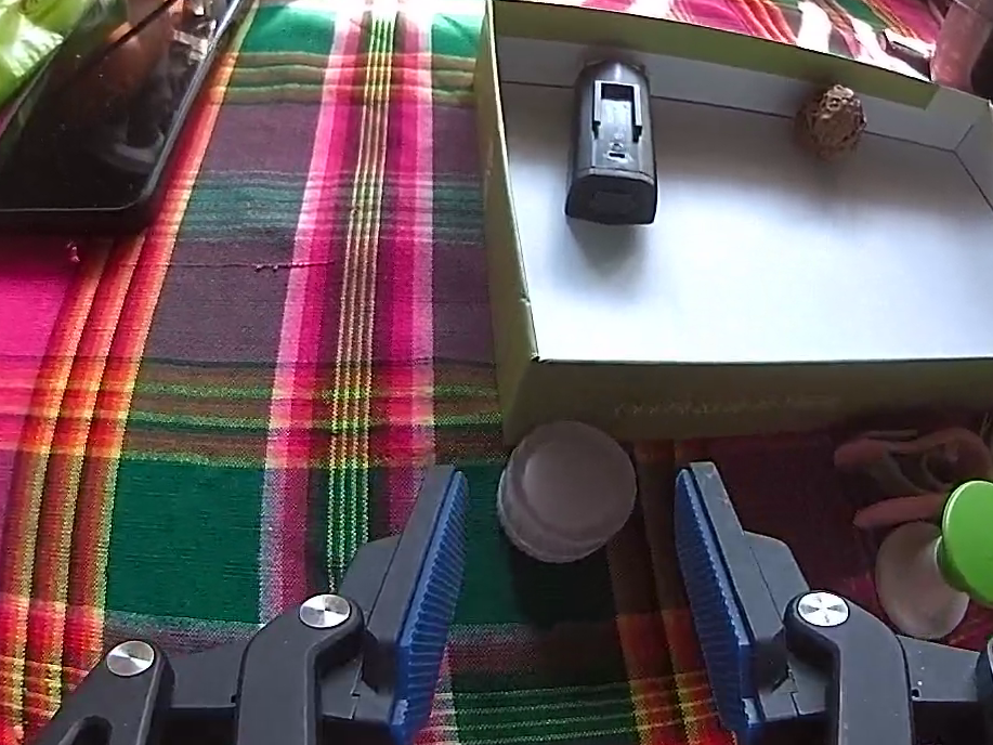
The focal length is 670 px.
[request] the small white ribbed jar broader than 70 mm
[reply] no
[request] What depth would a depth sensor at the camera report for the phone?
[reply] 180 mm
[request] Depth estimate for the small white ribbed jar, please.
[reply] 130 mm
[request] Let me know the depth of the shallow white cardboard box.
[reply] 146 mm
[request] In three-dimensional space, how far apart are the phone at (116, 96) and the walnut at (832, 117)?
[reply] 257 mm
